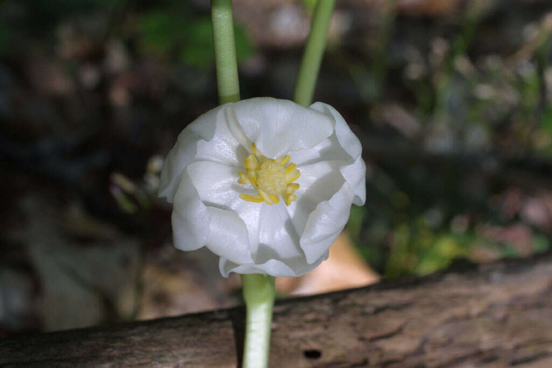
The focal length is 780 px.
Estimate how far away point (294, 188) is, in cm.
18.7
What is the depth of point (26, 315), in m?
0.264
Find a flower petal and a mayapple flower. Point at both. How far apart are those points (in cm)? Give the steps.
Flower petal: pixel (268, 268), depth ~ 17.5 cm
Mayapple flower: pixel (263, 185), depth ~ 18.2 cm
Offset across the image ~ 1.8 cm
Depth offset = 18.2 - 17.5 = 0.7 cm
Distance = sqrt(offset across the image**2 + depth offset**2) = sqrt(1.8**2 + 0.7**2) = 1.9 cm
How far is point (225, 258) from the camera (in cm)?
18.0
